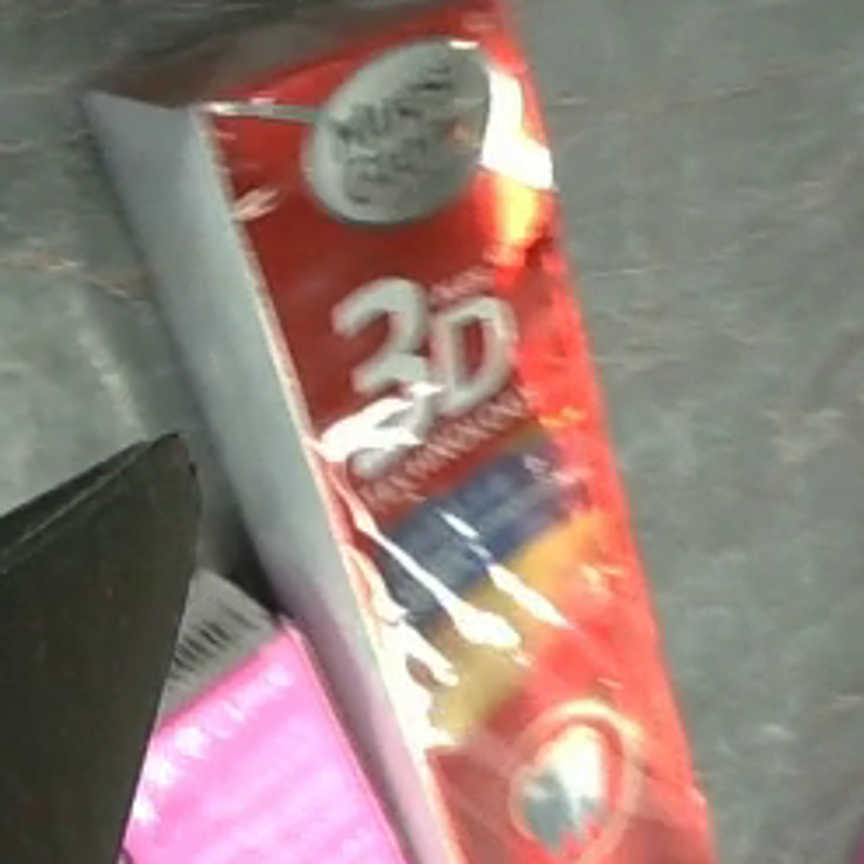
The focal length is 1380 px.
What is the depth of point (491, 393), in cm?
23.1
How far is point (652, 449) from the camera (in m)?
0.31
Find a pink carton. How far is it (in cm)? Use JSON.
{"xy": [257, 844], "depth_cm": 21.8}
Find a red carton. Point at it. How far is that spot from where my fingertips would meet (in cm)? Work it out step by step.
Where the fingertips would meet: at (585, 470), depth ≈ 14.9 cm
Red carton: at (337, 187), depth ≈ 20.4 cm
Forward = object depth - fingertip depth = 20.4 - 14.9 = 5.5 cm
Right of the fingertips ≈ -3.7 cm
Down from the fingertips ≈ -3.5 cm
Straight-line distance = √(forward² + right² + down²) = √(5.5² + (-3.7)² + (-3.5)²) = 7.5 cm
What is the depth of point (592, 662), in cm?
25.6
